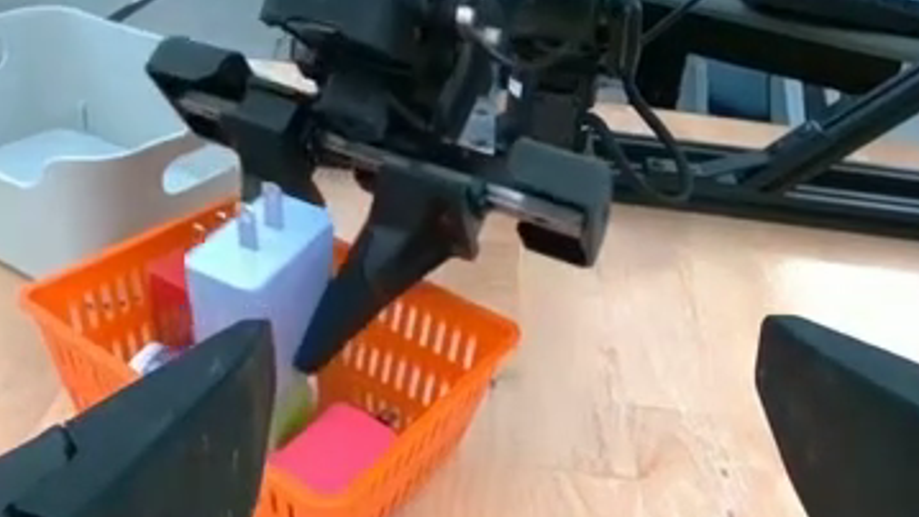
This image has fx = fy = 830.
How far left or right of the fingertips is the orange basket at [410, 372] (millimetres)?
left: 21
What lateral offset separates the red block at [341, 444] from the gripper's fingertips (millimetres)?
left: 43
Approach-axis distance from fingertips to the red block at [341, 444], please. (Unit: millimetres) Just the number.
139
Estimate the distance from the camera to the orange basket at [410, 372]. (Unit: millimetres) Just the number.
325
